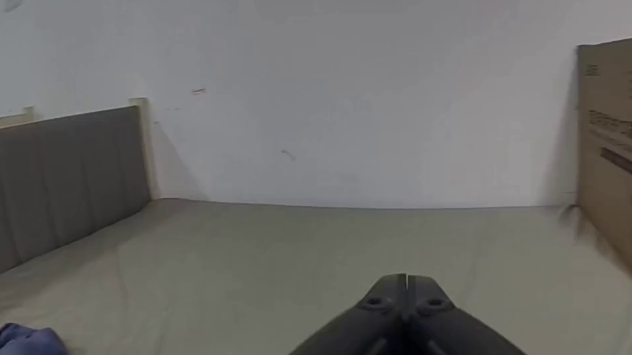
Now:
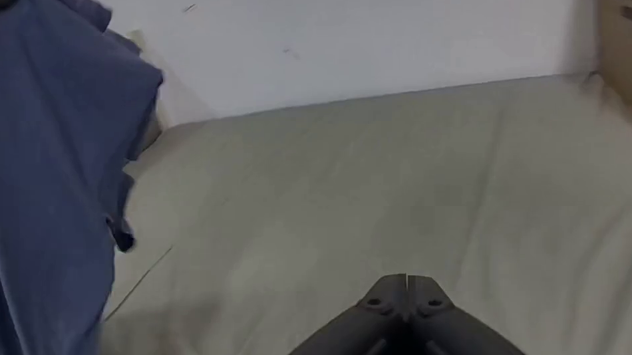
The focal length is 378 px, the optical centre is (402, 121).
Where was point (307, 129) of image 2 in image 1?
[295, 231]
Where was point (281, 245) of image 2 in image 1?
[266, 338]
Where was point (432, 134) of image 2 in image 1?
[415, 253]
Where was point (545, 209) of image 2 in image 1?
[515, 332]
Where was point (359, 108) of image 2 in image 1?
[347, 218]
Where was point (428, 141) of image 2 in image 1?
[411, 259]
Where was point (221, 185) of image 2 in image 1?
[208, 269]
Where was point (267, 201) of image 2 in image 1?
[254, 294]
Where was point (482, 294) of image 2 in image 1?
out of view
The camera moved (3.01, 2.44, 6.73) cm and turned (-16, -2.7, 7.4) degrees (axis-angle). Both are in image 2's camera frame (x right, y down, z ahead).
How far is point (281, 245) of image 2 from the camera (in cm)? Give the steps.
Match in image 1: (266, 338)
Lens distortion: too large to triangulate
Estimated depth ≈ 54.5 cm
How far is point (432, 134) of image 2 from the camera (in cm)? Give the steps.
Match in image 1: (415, 253)
Lens distortion: small
With the camera's turn undone = (415, 253) rotated by (16, 2.7, -7.4) degrees = (441, 139)
Parallax in x = 441 - 432 = 9 px, too small to triangulate
Estimated depth ≈ 82.3 cm
